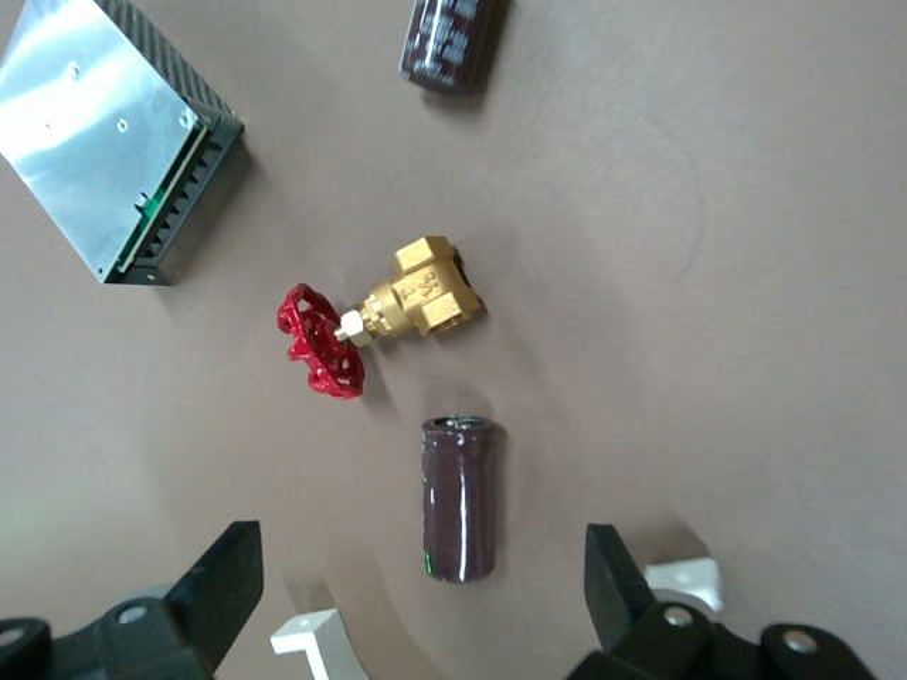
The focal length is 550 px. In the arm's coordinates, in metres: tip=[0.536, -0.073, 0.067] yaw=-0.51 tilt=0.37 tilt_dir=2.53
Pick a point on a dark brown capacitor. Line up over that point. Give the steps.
Dark brown capacitor: pixel (459, 500)
Going straight down, the gripper lands at: (485, 494)
Error right in the image ≈ -0.009 m
Error up in the image ≈ -0.002 m
Image right, in the arm's axes = (cos(yaw), sin(yaw)) = (cos(-0.51), sin(-0.51)) = (0.873, -0.488)
Image up, in the arm's axes = (-sin(yaw), cos(yaw)) = (0.488, 0.873)
Move = error right · image right + error up · image up = -0.009 · (0.873, -0.488) + (-0.002) · (0.488, 0.873) = (-0.009, 0.003) m
Goal = tip + move = (0.536, -0.073) + (-0.009, 0.003) = (0.527, -0.070) m
Length of the move = √((-0.009)² + 0.003²) = 0.009 m
Lined up already (within 0.02 m)? 0.009 < 0.02, so yes
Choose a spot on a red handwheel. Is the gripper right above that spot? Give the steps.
Red handwheel: pixel (333, 370)
Going straight down, the gripper lands at: (485, 494)
Error right in the image ≈ -0.057 m
Error up in the image ≈ 0.051 m
Image right, in the arm's axes = (cos(yaw), sin(yaw)) = (cos(-0.51), sin(-0.51)) = (0.873, -0.488)
Image up, in the arm's axes = (-sin(yaw), cos(yaw)) = (0.488, 0.873)
Move = error right · image right + error up · image up = -0.057 · (0.873, -0.488) + 0.051 · (0.488, 0.873) = (-0.025, 0.072) m
Goal = tip + move = (0.536, -0.073) + (-0.025, 0.072) = (0.511, -0.001) m
Length of the move = √((-0.025)² + 0.072²) = 0.076 m
Lined up (within 0.02 m)? 0.076 ≥ 0.02, so no
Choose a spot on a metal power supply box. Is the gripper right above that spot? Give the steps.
Metal power supply box: pixel (114, 143)
Going straight down, the gripper lands at: (485, 494)
Error right in the image ≈ -0.171 m
Error up in the image ≈ 0.155 m
Image right, in the arm's axes = (cos(yaw), sin(yaw)) = (cos(-0.51), sin(-0.51)) = (0.873, -0.488)
Image up, in the arm's axes = (-sin(yaw), cos(yaw)) = (0.488, 0.873)
Move = error right · image right + error up · image up = -0.171 · (0.873, -0.488) + 0.155 · (0.488, 0.873) = (-0.074, 0.219) m
Goal = tip + move = (0.536, -0.073) + (-0.074, 0.219) = (0.462, 0.146) m
Length of the move = √((-0.074)² + 0.219²) = 0.231 m
Lined up (within 0.02 m)? 0.231 ≥ 0.02, so no
